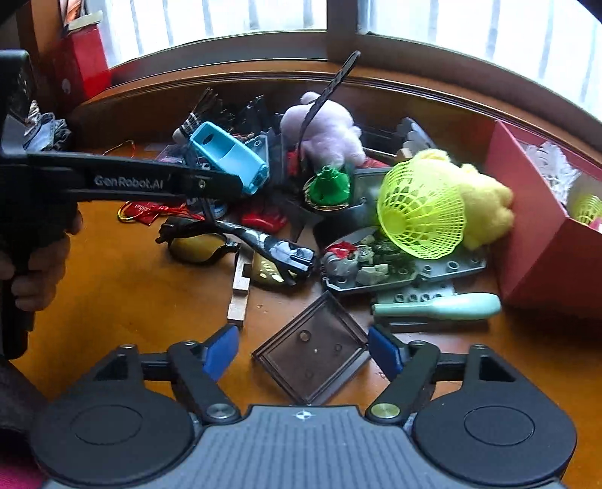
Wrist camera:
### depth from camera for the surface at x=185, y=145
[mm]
~311 mm

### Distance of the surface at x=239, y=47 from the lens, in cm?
~37.8 cm

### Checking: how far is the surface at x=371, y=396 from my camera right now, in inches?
~6.0 in

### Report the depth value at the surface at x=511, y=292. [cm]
~17.6 cm

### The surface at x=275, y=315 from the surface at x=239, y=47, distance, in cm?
~46.5 cm

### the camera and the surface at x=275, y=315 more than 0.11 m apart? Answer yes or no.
yes

